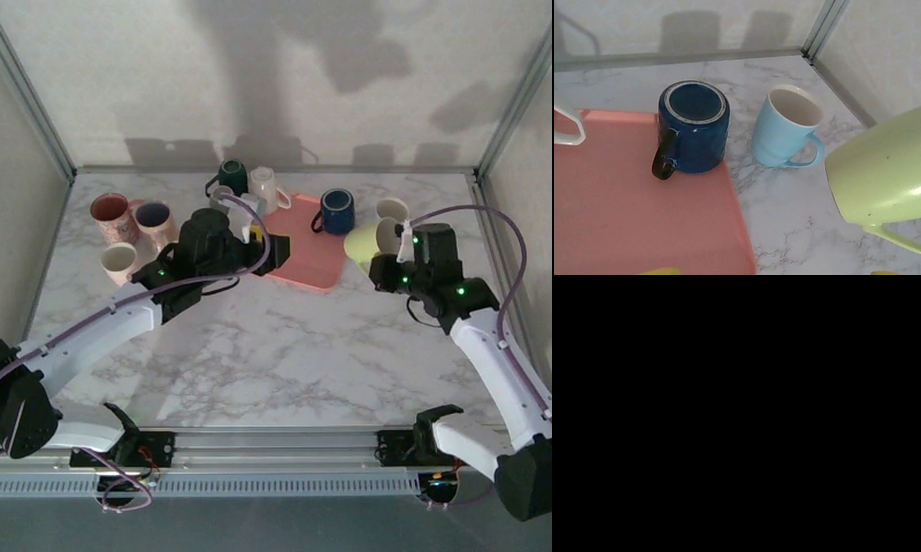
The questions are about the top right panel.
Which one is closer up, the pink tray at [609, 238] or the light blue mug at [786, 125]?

The closer one is the pink tray.

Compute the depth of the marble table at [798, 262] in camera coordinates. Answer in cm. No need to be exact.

It's roughly 42 cm from the lens.

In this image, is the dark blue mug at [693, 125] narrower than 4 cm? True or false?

false

